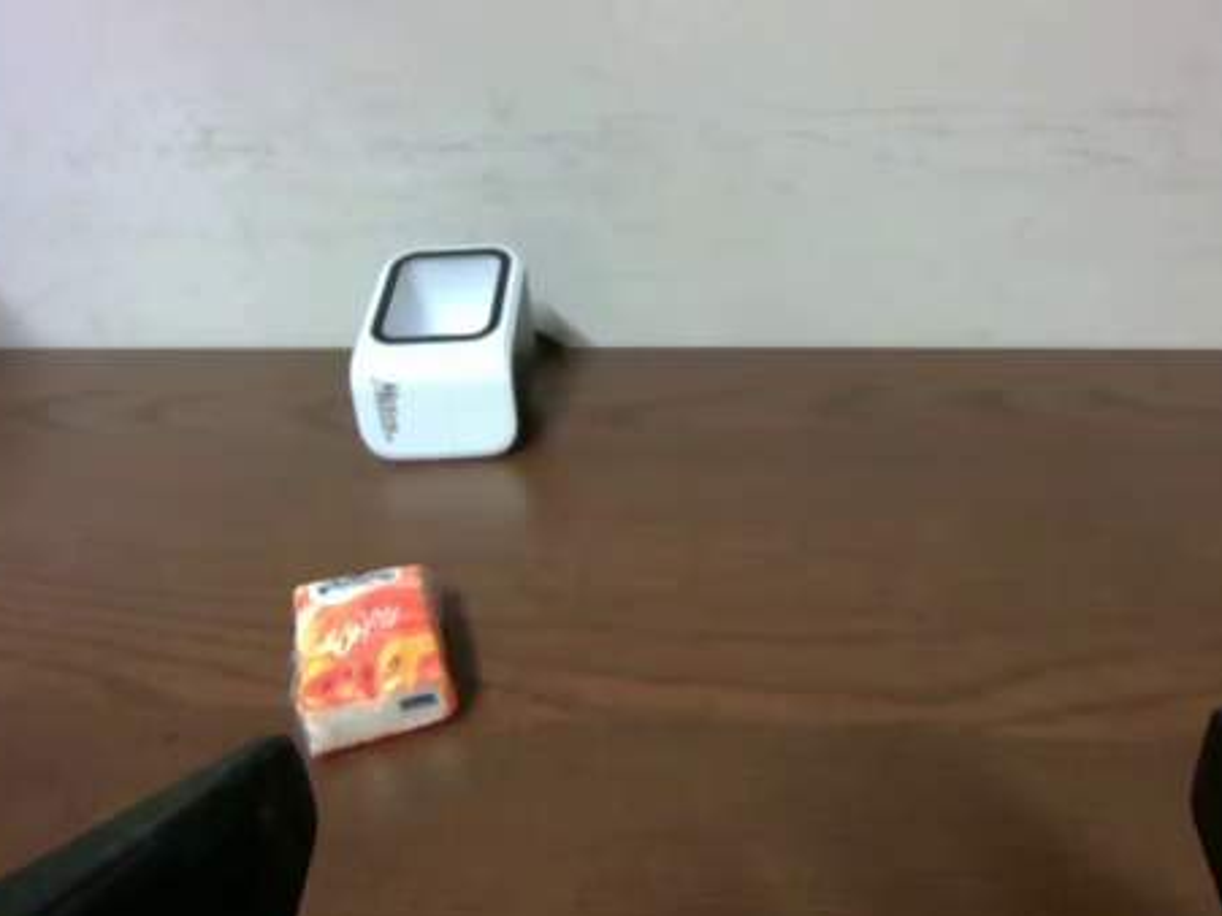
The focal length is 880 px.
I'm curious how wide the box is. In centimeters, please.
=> 5.2 cm
